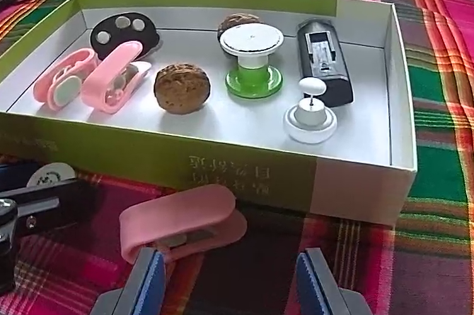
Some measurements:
Camera-frame coordinates of the pink clip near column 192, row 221 (x right, y down, z forward), in centimetres? (-1.2, 2.1, 13.9)
